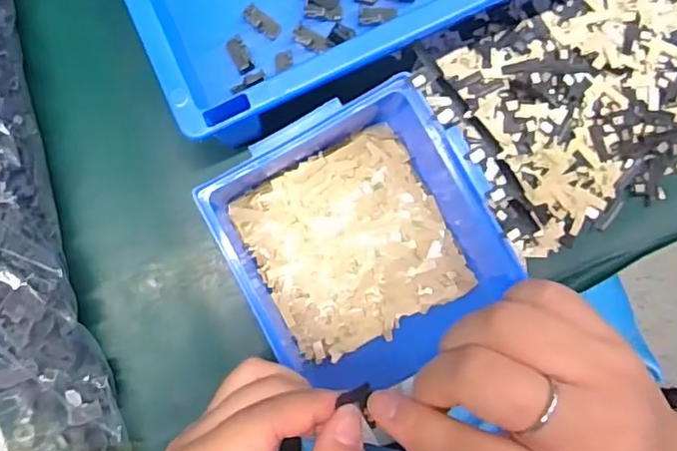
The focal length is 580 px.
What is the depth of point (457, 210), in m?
0.27
